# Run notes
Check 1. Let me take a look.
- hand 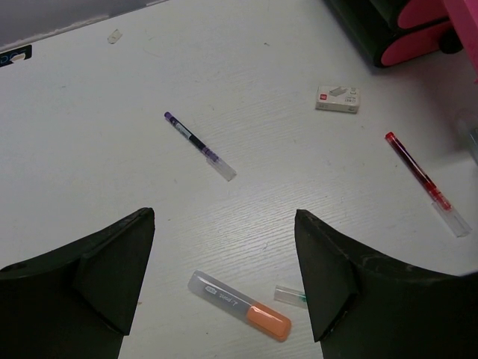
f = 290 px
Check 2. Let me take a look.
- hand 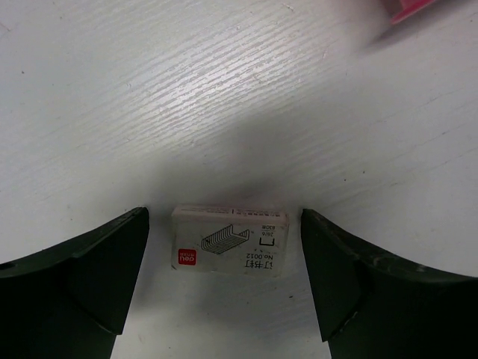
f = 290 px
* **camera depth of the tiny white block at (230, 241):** 13.8 cm
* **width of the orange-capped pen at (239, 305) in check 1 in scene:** 2.6 cm
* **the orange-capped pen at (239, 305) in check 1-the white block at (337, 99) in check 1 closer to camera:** The orange-capped pen
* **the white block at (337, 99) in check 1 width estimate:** 3.2 cm
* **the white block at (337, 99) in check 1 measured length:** 5.5 cm
